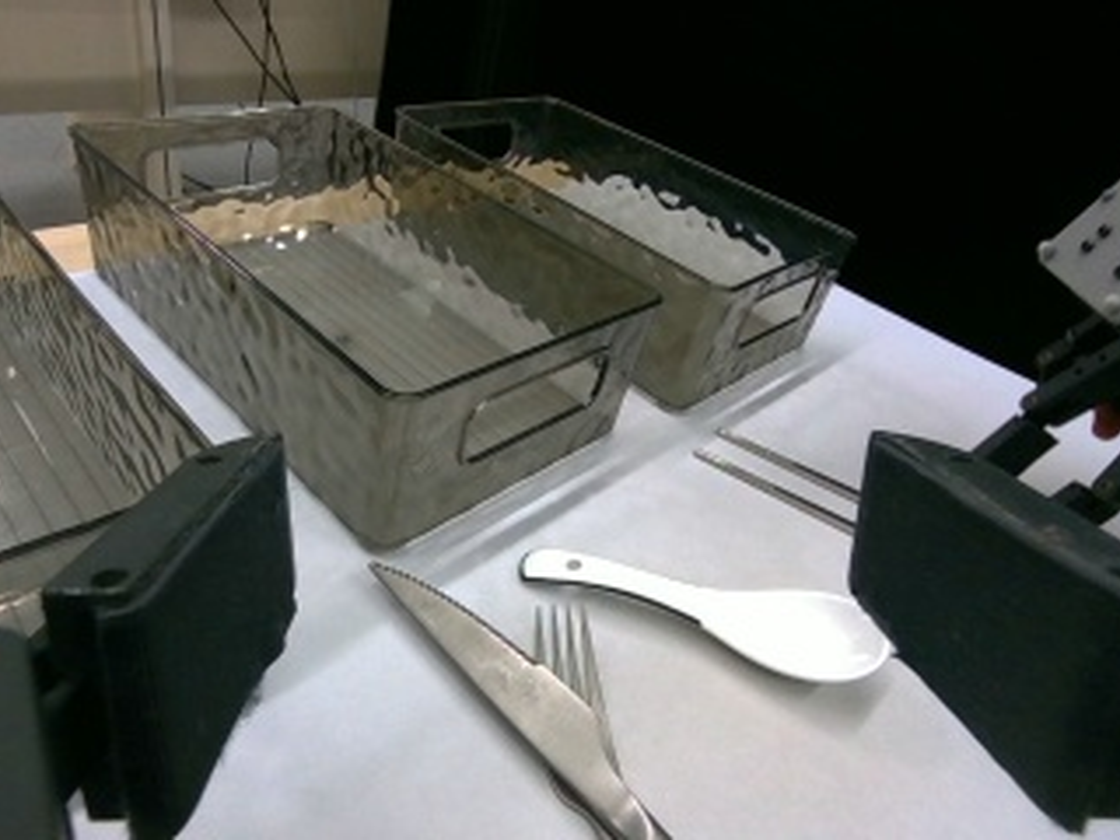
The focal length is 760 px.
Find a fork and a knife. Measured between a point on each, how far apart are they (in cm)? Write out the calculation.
Fork: at (568, 659), depth: about 26.9 cm
Knife: at (526, 691), depth: about 24.8 cm
Offset across the image: about 1.6 cm
Depth offset = 26.9 - 24.8 = 2.1 cm
Straight-line distance = sqrt(offset across the image^2 + depth offset^2) = sqrt(1.6^2 + 2.1^2) = 2.6 cm
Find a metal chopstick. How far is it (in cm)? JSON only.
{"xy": [722, 463], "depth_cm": 37.6}
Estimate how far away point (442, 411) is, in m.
0.260
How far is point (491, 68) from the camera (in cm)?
109.1
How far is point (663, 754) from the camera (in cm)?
24.6
